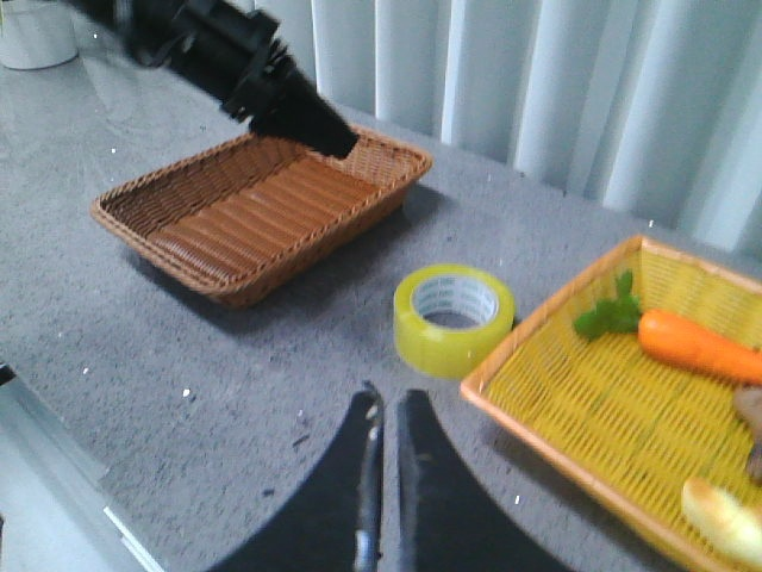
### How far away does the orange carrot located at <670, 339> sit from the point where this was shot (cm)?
approx. 50.8 cm

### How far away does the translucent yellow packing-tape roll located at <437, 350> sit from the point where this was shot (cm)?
approx. 51.2 cm

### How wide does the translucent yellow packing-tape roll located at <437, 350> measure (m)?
approx. 0.105 m

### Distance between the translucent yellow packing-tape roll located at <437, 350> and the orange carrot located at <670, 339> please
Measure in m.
approx. 0.201 m

